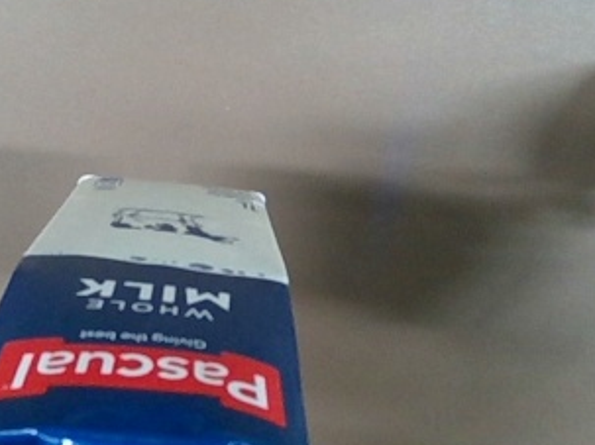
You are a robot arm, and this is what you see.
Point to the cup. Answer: not visible
